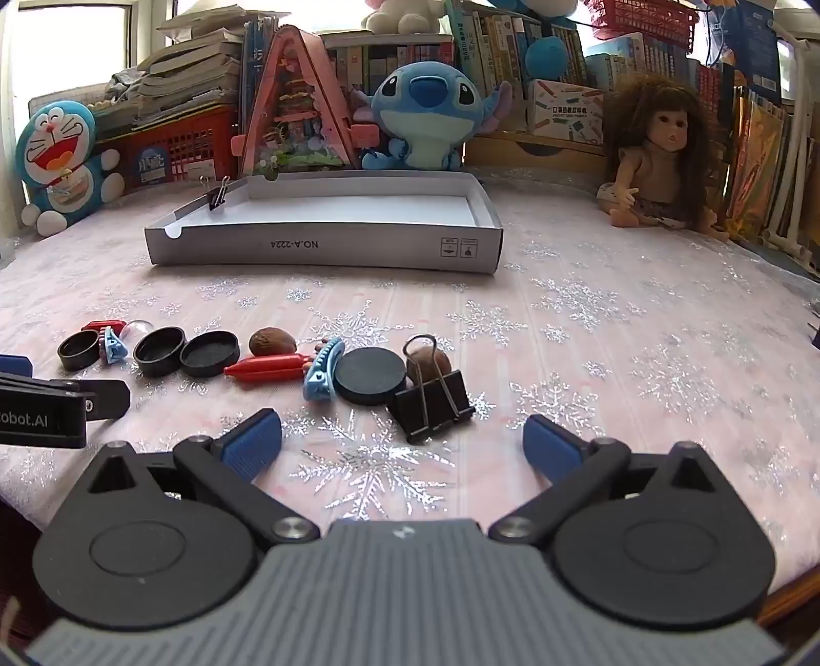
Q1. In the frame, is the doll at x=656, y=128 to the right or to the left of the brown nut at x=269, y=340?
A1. Right

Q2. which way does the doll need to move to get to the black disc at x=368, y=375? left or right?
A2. Left

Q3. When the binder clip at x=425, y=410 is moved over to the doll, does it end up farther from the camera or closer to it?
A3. Farther

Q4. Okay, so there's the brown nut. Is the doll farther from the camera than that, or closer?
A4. Farther

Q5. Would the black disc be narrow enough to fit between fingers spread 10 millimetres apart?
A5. No

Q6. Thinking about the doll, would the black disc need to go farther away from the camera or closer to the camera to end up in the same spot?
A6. Farther

